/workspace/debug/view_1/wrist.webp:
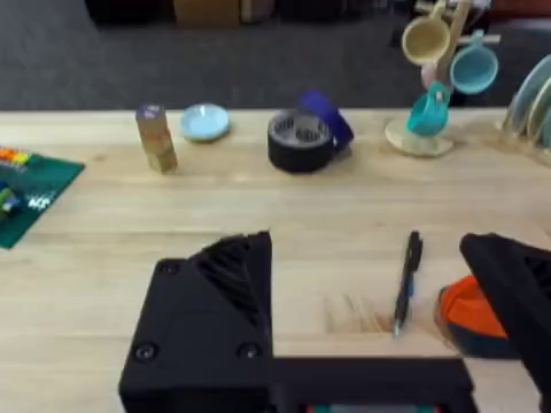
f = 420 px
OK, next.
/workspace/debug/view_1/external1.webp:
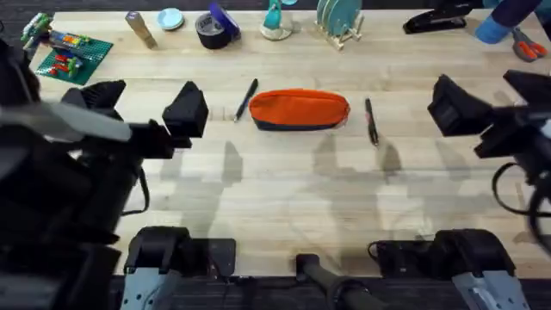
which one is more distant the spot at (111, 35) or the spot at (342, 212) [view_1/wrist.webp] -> the spot at (111, 35)
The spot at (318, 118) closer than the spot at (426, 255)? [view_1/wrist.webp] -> no
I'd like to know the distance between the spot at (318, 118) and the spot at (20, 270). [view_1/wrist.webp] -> ~0.423 m
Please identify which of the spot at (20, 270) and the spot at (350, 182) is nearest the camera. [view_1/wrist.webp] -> the spot at (20, 270)
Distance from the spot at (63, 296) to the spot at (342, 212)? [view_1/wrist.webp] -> ~0.338 m
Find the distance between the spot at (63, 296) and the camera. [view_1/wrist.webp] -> ~0.449 m
